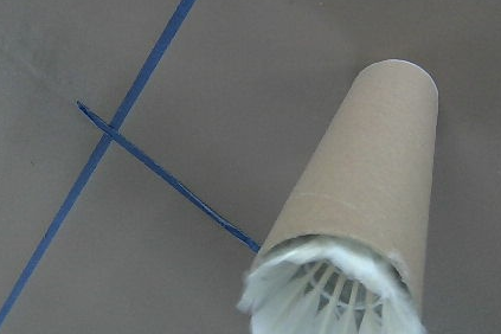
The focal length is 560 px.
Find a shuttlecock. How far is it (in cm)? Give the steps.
Location: (331, 300)
Edges: (275, 224), (425, 231)
Span in the image = √((425 - 275)² + (231 - 224)²) = 150 px
Real span ≈ 6.4 cm
Distance from the camera = focal length · real span / span in the image = 560 · 6.4 / 150 = 23.9 cm
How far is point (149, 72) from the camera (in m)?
0.472
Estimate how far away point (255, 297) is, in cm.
22.8
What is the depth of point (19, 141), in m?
0.553
